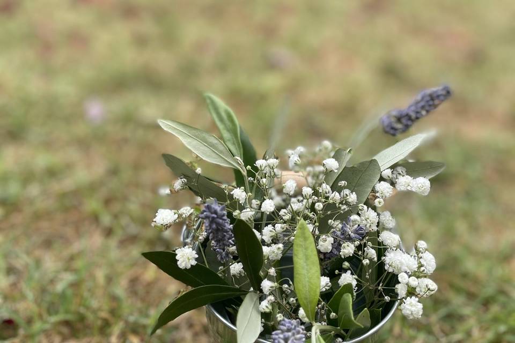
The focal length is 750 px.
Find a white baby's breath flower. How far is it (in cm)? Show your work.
Location: (399, 262)
Opposite edges: (384, 258), (417, 266)
Size in pixels = √((417 - 384)² + (266 - 258)²) = 34 px
True size ≈ 1.2 cm
Distance = focal length × true size / size in pixels = 750 × 1.2 / 34 = 26.5 cm
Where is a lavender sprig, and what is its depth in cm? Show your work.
Location: (414, 110)
Opposite edges: (383, 129), (449, 87)
Size in pixels = √((449 - 383)² + (129 - 87)²) = 78 px
True size ≈ 3.2 cm
Distance = focal length × true size / size in pixels = 750 × 3.2 / 78 = 30.8 cm
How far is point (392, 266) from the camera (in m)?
0.262
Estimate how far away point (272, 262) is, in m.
0.275
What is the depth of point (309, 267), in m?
0.254
